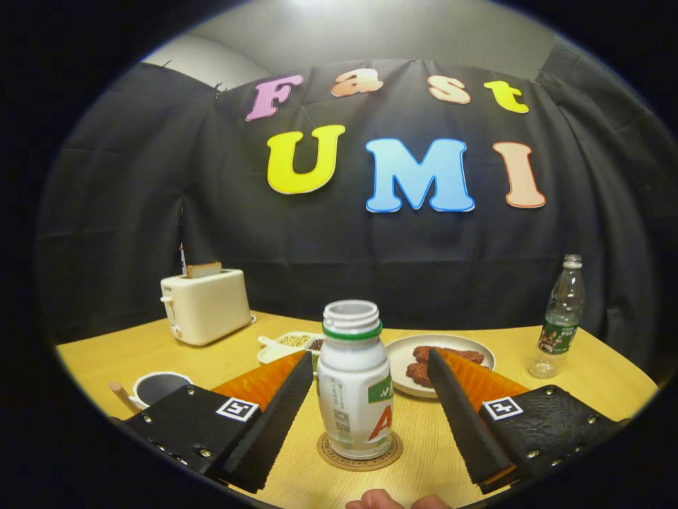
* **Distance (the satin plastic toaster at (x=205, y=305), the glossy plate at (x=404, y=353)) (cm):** 45
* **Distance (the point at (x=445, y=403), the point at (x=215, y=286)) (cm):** 55
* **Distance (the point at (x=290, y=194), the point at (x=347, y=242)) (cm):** 30
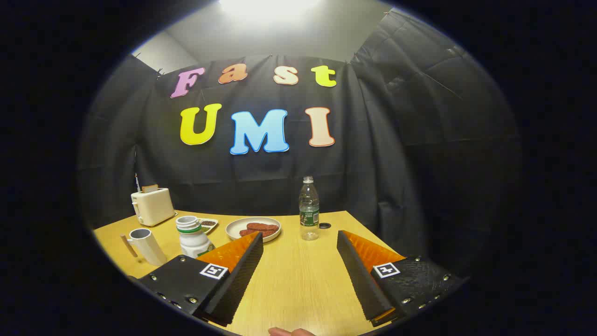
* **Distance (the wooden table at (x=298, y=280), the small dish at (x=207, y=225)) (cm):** 45
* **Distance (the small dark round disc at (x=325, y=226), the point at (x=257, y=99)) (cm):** 90
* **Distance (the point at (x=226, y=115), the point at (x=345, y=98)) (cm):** 78
